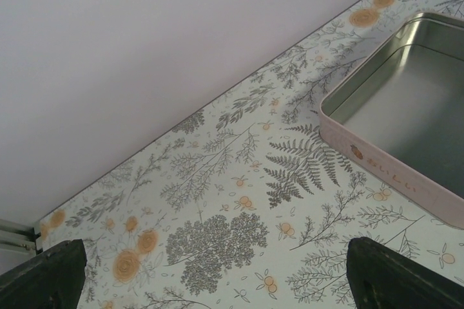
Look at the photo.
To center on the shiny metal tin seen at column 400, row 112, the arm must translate right.
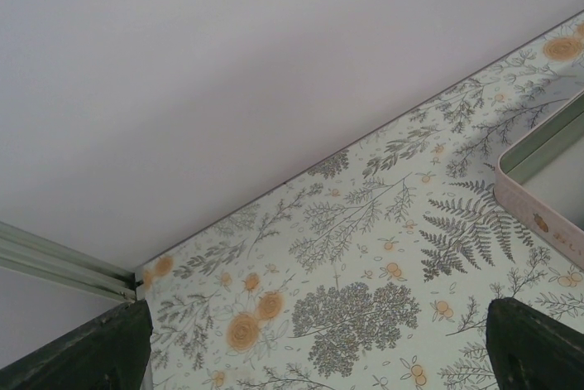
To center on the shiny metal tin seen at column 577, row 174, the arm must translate right.
